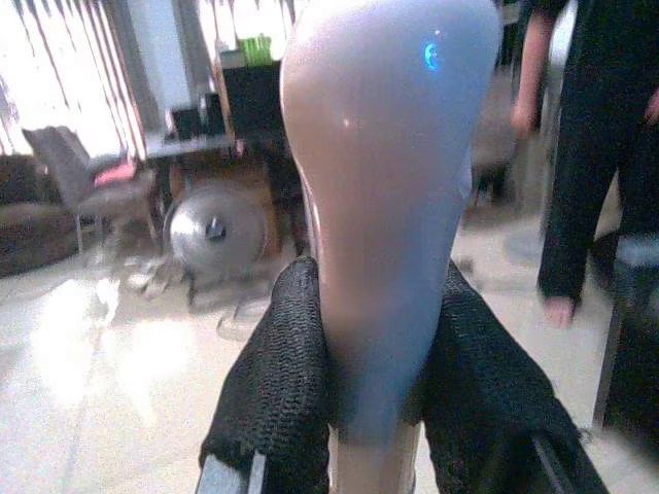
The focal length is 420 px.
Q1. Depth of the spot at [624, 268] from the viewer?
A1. Around 948 mm.

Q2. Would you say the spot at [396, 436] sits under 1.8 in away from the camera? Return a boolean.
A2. False

